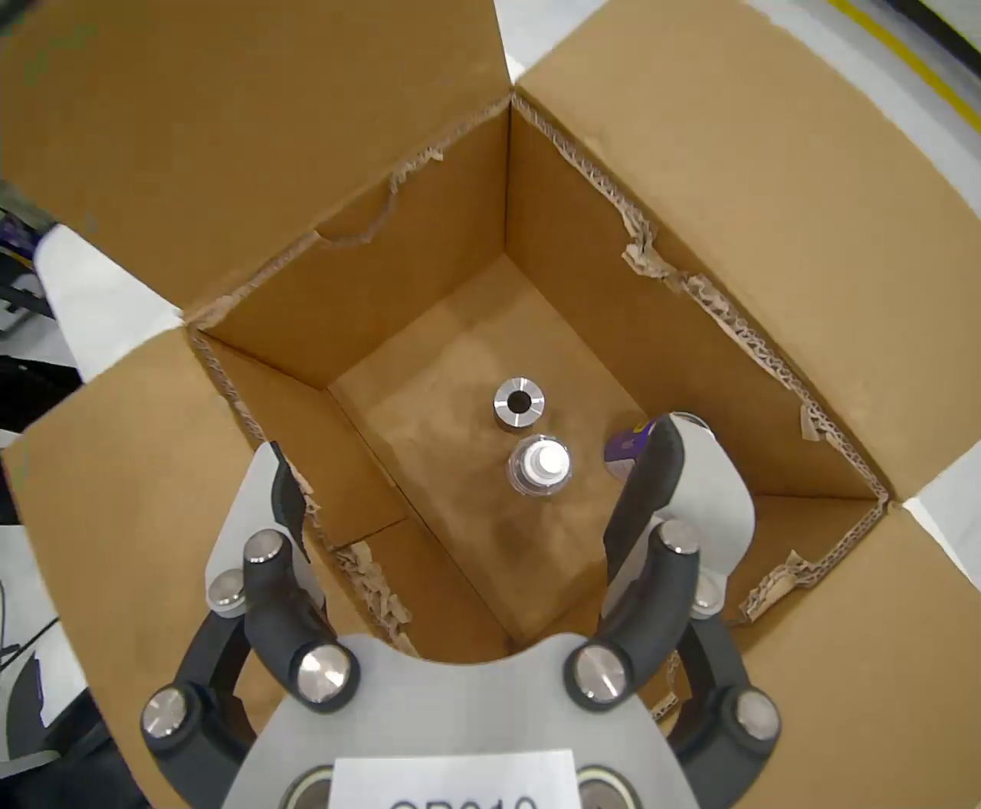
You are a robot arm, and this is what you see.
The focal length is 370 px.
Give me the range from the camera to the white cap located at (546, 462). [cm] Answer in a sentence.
The camera is 21.2 cm from the white cap located at (546, 462).
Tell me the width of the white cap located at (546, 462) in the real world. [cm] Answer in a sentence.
That'd be about 2.8 cm.
